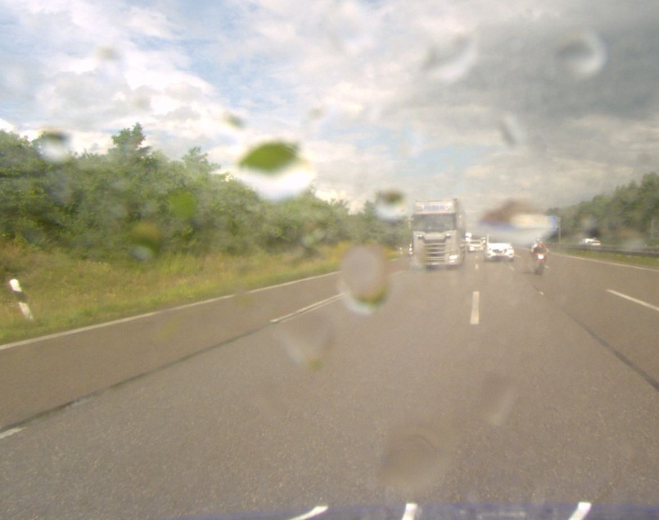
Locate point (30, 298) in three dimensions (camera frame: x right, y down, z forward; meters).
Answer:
(-9.02, 1.17, 17.74)

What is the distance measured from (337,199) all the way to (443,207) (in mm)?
38413

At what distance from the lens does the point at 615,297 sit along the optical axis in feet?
42.0

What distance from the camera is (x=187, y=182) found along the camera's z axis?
29.5 metres

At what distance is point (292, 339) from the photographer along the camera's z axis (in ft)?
30.4

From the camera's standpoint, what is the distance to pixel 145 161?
28756 mm

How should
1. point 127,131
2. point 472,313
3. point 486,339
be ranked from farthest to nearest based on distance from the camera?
1. point 127,131
2. point 472,313
3. point 486,339

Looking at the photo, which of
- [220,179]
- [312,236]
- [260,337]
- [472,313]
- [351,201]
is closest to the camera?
[260,337]

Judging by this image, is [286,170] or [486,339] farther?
[286,170]

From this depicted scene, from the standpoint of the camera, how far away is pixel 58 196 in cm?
2263

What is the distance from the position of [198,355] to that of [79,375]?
1.57 meters

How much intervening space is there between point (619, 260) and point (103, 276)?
90.3ft

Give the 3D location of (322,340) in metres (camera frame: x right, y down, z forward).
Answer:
(-0.03, 1.36, 8.86)

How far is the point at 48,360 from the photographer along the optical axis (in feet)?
28.7

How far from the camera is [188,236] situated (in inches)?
1110

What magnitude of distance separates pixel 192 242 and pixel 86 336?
18051 mm

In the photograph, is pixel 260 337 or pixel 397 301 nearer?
pixel 260 337

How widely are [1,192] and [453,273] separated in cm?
1849

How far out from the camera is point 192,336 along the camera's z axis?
10.1 meters

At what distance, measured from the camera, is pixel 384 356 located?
7.39 metres

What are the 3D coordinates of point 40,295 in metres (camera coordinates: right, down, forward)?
(-8.94, 1.12, 18.15)

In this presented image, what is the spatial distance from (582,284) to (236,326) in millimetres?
11921

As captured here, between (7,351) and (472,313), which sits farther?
(472,313)
